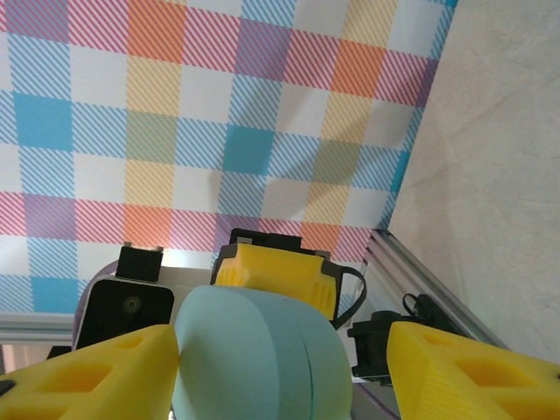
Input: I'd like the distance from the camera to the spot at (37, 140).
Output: 58.6 cm
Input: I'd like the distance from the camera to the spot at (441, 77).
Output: 56.6 cm
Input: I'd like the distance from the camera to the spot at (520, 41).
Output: 42.4 cm
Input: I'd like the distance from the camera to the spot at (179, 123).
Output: 61.0 cm
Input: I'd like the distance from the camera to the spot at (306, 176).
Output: 68.0 cm
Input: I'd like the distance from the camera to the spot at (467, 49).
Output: 51.2 cm
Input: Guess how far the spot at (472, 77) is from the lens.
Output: 49.8 cm
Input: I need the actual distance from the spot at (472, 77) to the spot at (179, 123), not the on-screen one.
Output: 47.3 cm
